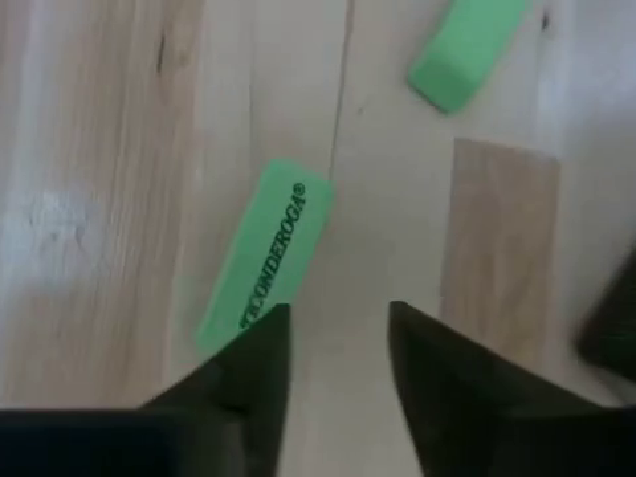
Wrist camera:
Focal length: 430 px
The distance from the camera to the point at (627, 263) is 17 cm.
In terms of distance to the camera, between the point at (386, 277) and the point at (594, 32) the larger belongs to the point at (594, 32).
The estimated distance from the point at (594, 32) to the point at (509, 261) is 10 cm.
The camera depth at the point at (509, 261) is 16 cm.
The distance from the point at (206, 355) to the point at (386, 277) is 6 cm.
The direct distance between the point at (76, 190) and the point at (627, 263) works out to 20 cm.
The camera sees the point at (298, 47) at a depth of 13 cm.
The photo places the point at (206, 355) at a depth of 12 cm.
